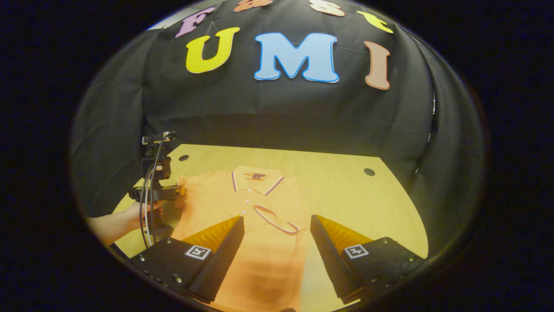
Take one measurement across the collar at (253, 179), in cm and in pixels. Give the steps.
Actual size ≈ 15.0 cm
Edges: (232, 177), (278, 183)
Apparent size = √((278 - 232)² + (183 - 177)²) = 46 px
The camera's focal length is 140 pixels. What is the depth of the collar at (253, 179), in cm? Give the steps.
Distance = focal length × actual size / apparent size = 140 × 15.0 / 46 = 45.7 cm
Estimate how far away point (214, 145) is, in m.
0.652
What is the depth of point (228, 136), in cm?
62.2
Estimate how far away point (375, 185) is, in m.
0.410
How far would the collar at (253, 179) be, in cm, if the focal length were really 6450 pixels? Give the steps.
Distance = focal length × actual size / apparent size = 6450 × 15.0 / 46 = 2103.3 cm
